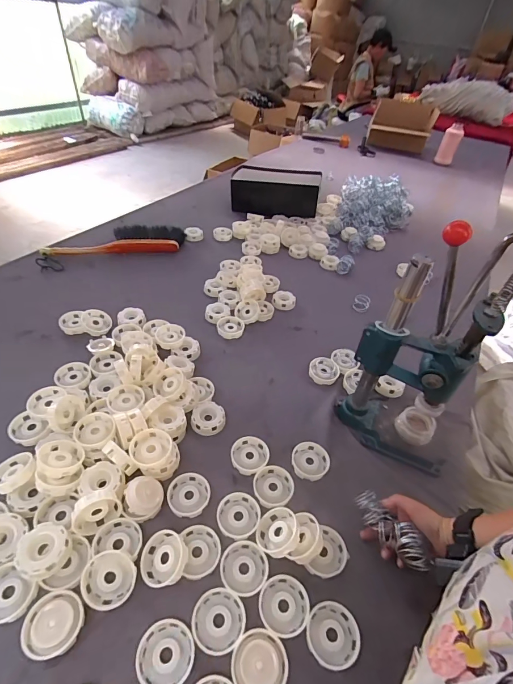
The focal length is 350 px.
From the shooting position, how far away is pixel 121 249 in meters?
1.064

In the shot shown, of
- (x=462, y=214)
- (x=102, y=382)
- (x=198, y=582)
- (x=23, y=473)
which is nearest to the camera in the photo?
(x=198, y=582)

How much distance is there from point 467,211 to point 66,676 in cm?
216.5

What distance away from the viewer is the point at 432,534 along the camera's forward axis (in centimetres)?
48.4

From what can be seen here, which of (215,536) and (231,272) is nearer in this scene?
(215,536)

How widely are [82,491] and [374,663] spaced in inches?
17.94

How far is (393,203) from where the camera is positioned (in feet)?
4.337

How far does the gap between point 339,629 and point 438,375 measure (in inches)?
14.55

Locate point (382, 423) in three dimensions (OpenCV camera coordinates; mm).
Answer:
(241, 156, 667)

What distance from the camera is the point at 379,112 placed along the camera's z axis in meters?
2.068

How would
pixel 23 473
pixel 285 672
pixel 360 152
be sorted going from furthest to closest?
pixel 360 152, pixel 23 473, pixel 285 672

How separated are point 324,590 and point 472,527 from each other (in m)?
0.214

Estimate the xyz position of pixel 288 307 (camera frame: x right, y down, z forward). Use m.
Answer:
(0.086, -0.094, 0.943)

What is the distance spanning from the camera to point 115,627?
0.443m

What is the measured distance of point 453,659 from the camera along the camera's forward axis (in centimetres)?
21.6

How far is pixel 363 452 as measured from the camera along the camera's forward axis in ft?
2.195

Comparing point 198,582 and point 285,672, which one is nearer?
point 285,672

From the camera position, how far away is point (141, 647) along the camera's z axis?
432 mm

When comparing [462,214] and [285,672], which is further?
[462,214]

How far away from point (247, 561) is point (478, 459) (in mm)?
878

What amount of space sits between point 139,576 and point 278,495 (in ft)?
0.743

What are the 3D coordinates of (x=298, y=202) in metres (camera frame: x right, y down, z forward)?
(0.157, -0.523, 1.314)

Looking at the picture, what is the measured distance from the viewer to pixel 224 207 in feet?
4.601
